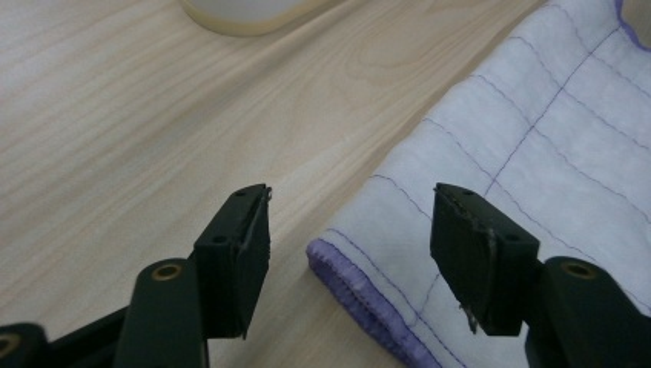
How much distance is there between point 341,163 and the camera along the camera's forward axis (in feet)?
0.512

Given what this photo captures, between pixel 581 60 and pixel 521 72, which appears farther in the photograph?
pixel 581 60

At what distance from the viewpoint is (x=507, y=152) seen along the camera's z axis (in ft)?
0.568

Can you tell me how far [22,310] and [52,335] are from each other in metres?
0.014

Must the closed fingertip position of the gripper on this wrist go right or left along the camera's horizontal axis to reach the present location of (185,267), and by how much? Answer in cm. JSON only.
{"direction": "left", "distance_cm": 3.8}

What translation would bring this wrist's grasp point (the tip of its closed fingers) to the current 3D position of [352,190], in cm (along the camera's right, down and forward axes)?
(0.3, -0.4, 3.7)

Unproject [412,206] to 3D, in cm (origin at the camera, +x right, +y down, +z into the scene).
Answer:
(3.5, 0.9, 13.5)

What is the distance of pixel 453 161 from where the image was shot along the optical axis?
158 millimetres

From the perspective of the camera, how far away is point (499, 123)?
178 mm

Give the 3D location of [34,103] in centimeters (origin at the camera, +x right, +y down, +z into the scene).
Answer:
(-12.7, -3.5, 14.5)

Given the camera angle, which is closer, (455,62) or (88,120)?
(88,120)

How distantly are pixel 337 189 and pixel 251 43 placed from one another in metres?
0.095

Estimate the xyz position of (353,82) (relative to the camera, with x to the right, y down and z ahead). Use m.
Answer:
(0.015, -0.055, 0.179)

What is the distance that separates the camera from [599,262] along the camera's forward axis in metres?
0.154

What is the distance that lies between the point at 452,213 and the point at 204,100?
12.6 cm

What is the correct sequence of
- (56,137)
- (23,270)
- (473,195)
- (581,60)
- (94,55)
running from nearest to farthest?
1. (473,195)
2. (23,270)
3. (56,137)
4. (94,55)
5. (581,60)

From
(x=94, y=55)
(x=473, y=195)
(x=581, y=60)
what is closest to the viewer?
(x=473, y=195)

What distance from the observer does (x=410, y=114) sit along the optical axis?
0.175 metres

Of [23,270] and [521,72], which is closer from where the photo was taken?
[23,270]

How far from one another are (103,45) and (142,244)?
107 mm

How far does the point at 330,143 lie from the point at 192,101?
68 mm

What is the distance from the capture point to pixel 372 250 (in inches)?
5.05

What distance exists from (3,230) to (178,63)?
0.100 metres

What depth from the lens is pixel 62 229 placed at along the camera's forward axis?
0.125 m

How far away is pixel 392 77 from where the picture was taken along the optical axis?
18.4cm

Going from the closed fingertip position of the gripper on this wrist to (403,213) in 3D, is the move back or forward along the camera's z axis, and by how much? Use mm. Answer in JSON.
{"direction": "forward", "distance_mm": 21}

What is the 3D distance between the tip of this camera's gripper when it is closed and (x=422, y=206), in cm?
3.8
